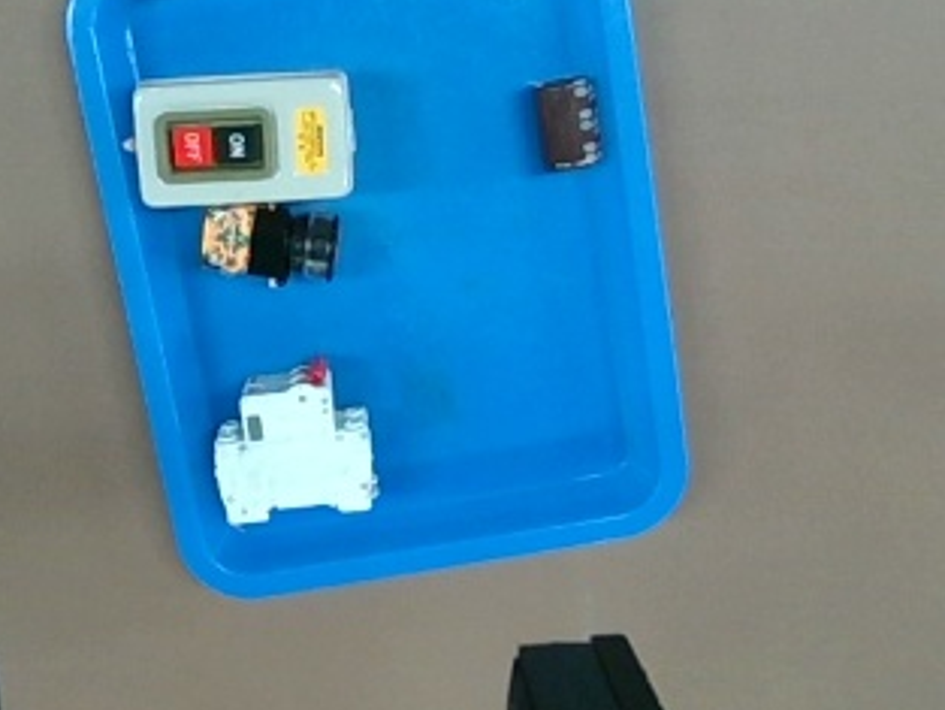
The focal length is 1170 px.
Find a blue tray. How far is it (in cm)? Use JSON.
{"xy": [490, 315], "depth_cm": 60.7}
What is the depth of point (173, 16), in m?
0.579
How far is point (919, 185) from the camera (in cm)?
59.1
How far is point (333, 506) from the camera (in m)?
0.591
